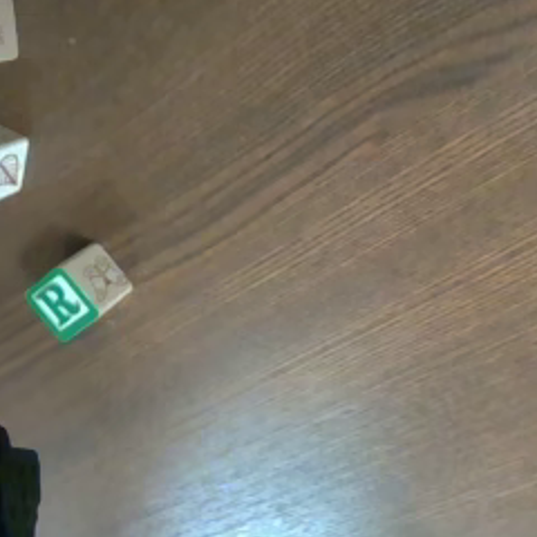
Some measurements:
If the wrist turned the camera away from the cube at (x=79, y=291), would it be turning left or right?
Right.
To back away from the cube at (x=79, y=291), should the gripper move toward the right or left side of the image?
Right.
